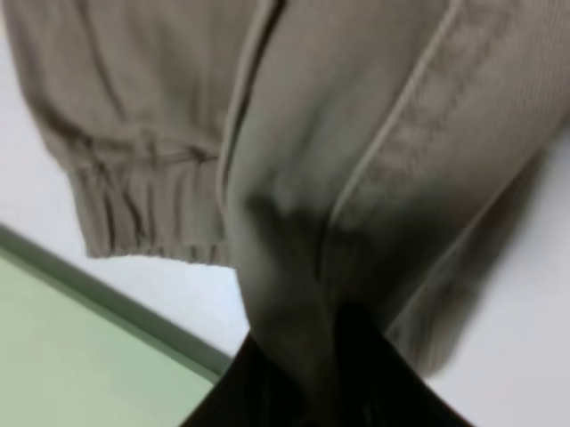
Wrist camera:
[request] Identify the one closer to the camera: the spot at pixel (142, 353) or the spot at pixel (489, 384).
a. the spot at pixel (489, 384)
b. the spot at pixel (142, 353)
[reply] a
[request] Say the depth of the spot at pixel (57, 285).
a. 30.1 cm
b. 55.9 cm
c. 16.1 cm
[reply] a
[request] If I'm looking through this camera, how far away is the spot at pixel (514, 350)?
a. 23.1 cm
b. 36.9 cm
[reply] a
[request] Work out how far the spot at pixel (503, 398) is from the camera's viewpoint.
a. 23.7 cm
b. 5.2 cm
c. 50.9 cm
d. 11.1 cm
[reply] a
